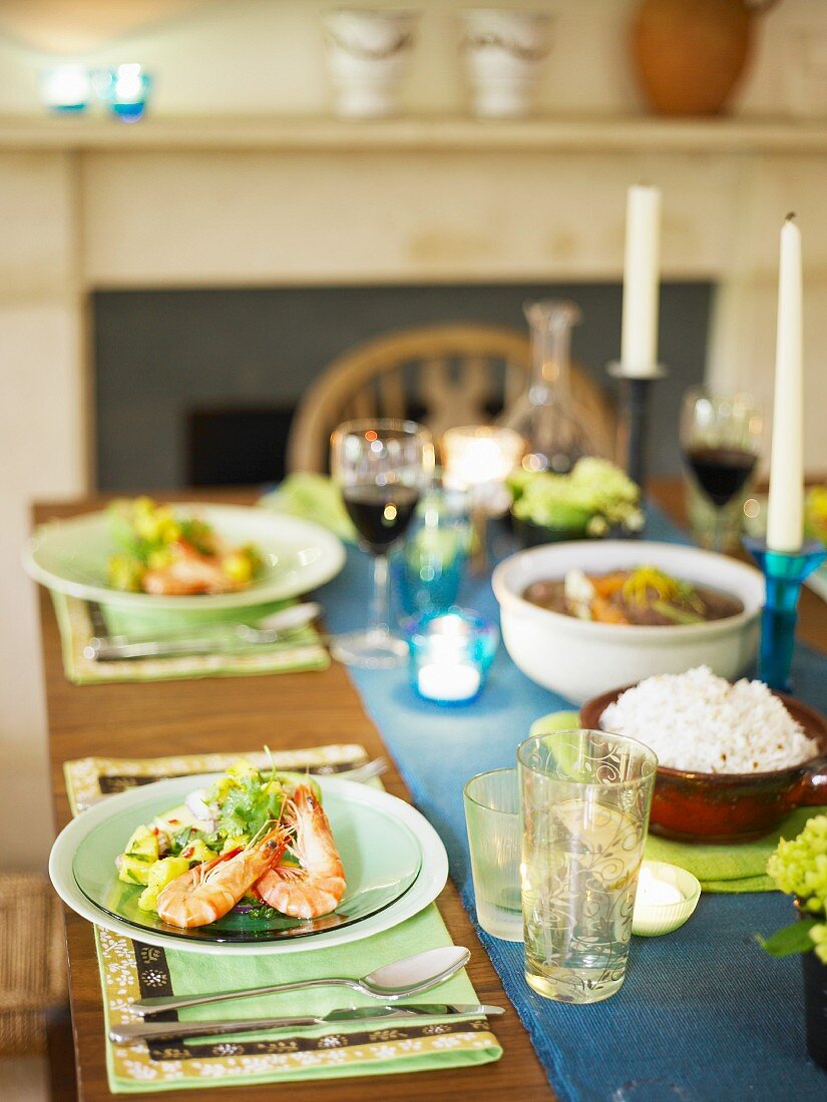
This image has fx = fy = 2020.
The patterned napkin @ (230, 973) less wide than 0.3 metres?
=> yep
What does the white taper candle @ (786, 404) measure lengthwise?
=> roughly 0.27 metres
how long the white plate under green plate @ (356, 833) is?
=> roughly 0.26 metres
